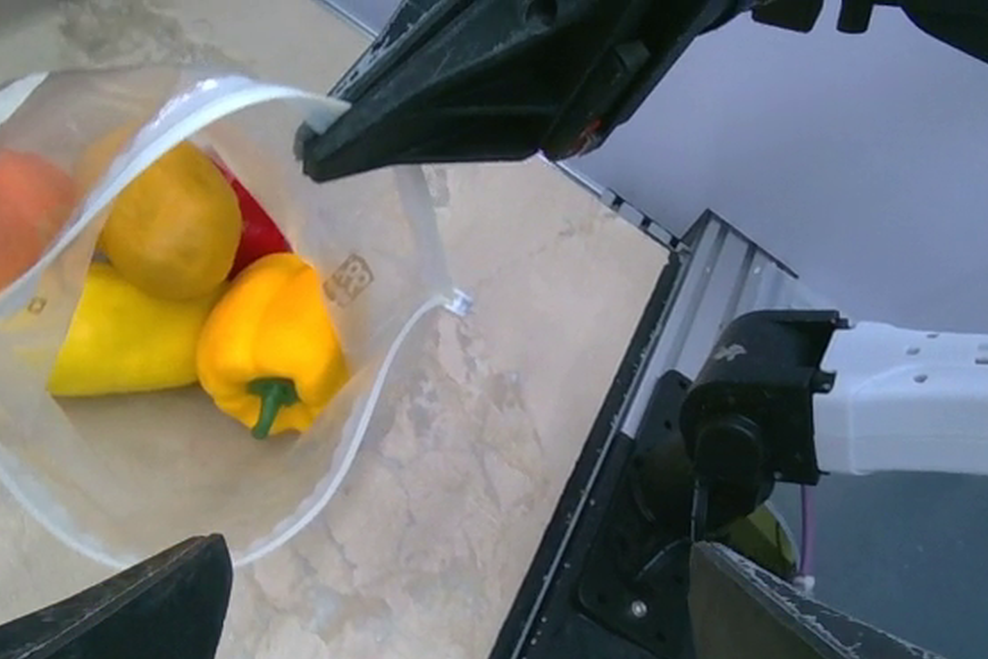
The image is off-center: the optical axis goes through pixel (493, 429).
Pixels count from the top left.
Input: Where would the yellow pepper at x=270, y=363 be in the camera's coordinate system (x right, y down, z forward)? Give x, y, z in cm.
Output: (-9.9, -2.9, 34.1)
